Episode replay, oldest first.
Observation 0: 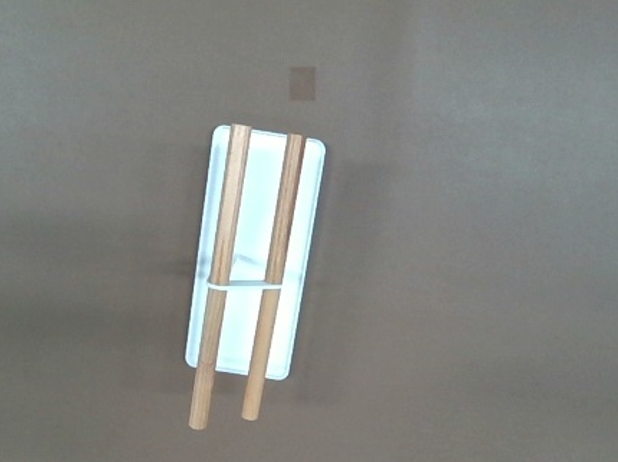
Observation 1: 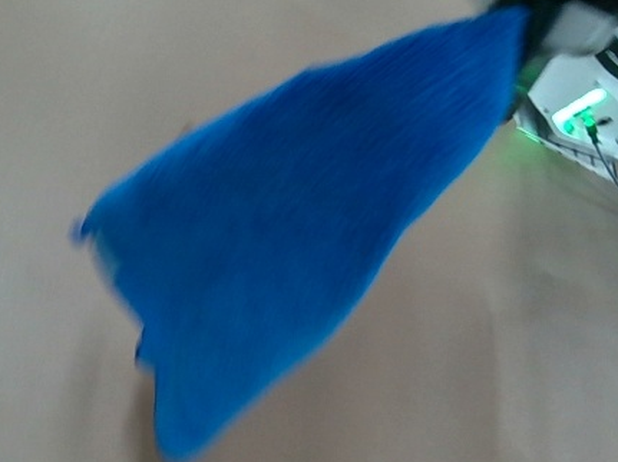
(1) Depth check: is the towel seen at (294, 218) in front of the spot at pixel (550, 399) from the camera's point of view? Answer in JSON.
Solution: {"answer": true}
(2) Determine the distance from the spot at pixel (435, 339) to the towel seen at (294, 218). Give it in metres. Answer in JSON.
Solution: {"answer_m": 0.435}
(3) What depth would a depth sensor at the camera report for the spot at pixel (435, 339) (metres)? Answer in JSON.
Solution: {"answer_m": 0.629}
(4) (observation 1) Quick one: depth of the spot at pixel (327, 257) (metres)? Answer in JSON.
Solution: {"answer_m": 0.244}
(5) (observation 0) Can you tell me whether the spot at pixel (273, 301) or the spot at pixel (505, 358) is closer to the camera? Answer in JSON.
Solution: {"answer": "spot at pixel (273, 301)"}
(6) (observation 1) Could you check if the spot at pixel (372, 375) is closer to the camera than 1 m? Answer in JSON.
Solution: {"answer": true}
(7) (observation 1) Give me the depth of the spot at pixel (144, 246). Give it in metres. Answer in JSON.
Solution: {"answer_m": 0.251}
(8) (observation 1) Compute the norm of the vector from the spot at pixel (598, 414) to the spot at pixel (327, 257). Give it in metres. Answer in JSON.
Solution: {"answer_m": 0.627}
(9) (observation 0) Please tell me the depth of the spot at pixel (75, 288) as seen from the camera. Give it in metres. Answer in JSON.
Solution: {"answer_m": 0.541}
